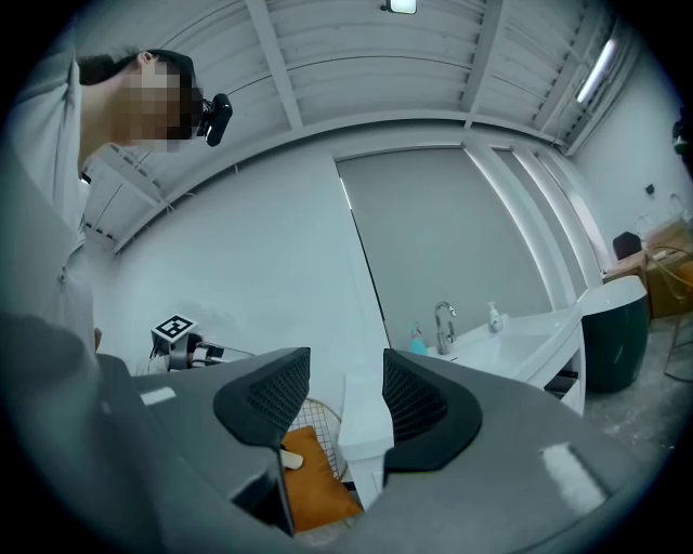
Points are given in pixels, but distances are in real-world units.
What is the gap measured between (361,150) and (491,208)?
1.335 metres

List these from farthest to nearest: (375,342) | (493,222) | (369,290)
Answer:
(493,222), (369,290), (375,342)

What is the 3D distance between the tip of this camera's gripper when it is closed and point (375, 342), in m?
0.758

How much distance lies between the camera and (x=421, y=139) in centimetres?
132.4

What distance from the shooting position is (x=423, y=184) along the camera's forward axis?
125.7 centimetres

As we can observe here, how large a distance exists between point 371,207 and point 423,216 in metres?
0.410

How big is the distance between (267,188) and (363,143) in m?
0.976

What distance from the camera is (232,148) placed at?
118.3 cm

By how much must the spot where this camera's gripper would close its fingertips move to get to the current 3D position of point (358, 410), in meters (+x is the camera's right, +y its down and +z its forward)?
(0.045, 0.408, 0.342)

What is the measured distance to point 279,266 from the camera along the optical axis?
3.127 feet

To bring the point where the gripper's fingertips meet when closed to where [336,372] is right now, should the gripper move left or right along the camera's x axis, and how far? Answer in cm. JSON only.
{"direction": "left", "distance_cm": 5.1}

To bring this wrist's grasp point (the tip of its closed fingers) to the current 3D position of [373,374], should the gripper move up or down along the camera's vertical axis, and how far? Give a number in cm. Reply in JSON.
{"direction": "down", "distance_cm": 42.1}

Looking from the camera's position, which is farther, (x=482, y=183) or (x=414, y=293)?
(x=482, y=183)

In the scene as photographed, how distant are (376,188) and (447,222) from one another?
639mm

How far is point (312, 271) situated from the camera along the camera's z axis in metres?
0.929

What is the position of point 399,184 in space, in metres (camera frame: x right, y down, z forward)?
(0.442, -0.760, 1.274)

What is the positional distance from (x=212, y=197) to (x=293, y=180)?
0.909 meters

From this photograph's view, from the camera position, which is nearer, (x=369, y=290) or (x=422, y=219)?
(x=369, y=290)

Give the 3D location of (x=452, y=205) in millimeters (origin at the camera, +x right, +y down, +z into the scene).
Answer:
(872, -566, 1173)

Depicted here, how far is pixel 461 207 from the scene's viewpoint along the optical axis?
1.160 m

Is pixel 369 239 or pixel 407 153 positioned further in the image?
pixel 407 153

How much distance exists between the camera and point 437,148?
1.416 metres

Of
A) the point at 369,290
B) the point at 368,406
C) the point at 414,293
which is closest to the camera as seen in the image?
the point at 368,406

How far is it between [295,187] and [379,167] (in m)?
0.804

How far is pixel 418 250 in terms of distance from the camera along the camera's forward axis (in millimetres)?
1074

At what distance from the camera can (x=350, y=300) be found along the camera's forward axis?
86.2cm

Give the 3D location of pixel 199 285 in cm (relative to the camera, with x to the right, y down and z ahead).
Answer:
(-110.5, 9.3, 97.5)
